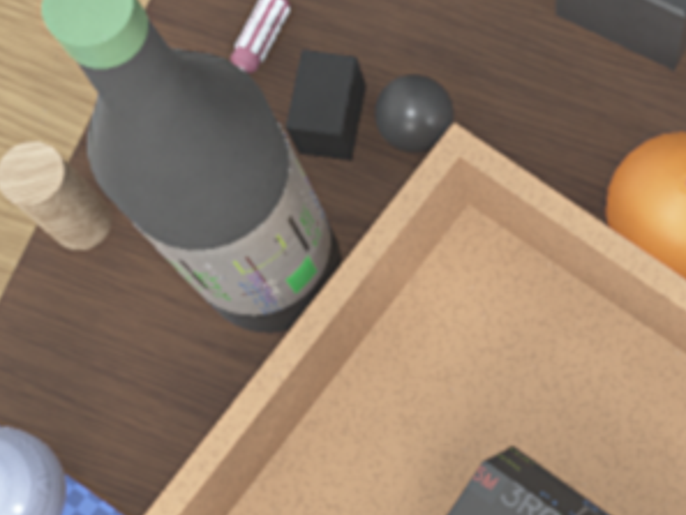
- Quick one: the cylinder at x=54, y=195 nearer the lens than the bottle at x=195, y=158? Return a boolean.
- False
- Quick one: the spot at x=523, y=509 nearer the lens than the spot at x=315, y=460? Return a boolean.
- True
- distance the cylinder at x=54, y=195 and the spot at x=483, y=356
- 23.0 cm
- Calculate the distance from the spot at x=315, y=460 to the bottle at x=195, y=158.
- 22.9 cm
- I want to know how far the block at x=326, y=105 is from the camera.
- 73.8 cm
- distance from camera to the spot at x=421, y=312?
- 73.6 cm
- the camera and the spot at x=65, y=192 more than 100 cm apart? Return a boolean.
- False
- what depth is the spot at x=324, y=165 at
- 77.2 cm
